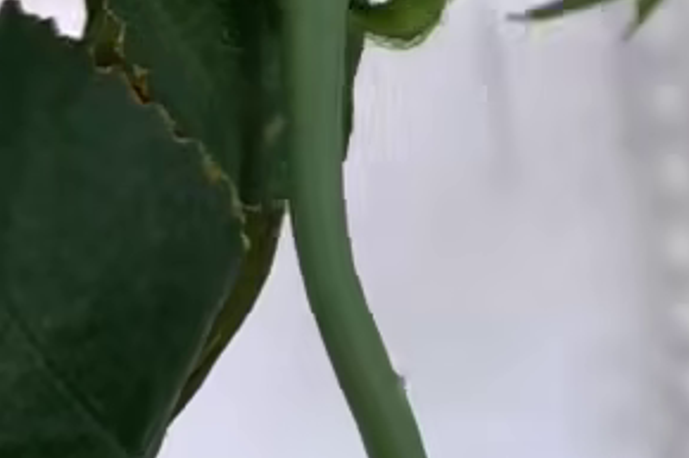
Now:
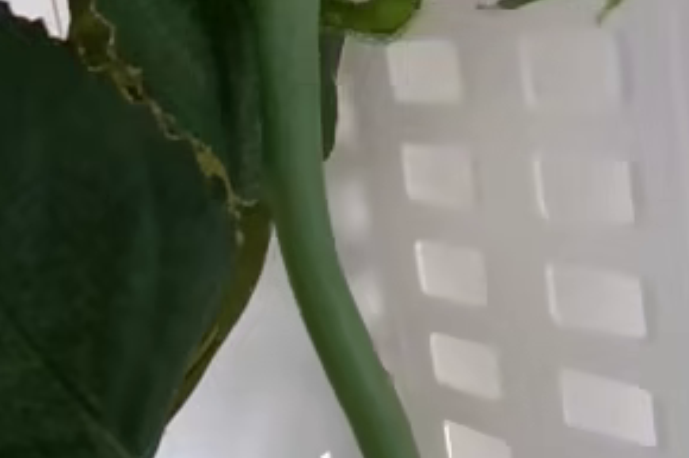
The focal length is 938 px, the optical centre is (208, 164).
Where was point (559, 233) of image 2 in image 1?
out of view
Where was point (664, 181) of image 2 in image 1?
out of view
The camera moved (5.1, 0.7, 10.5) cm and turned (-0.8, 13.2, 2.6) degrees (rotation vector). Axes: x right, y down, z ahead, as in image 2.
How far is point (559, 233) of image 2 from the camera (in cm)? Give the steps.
Same point in image 1: out of view, so can't triangulate
Depth ≈ 19.8 cm
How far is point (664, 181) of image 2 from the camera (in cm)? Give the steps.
Same point in image 1: out of view, so can't triangulate
Depth ≈ 17.6 cm
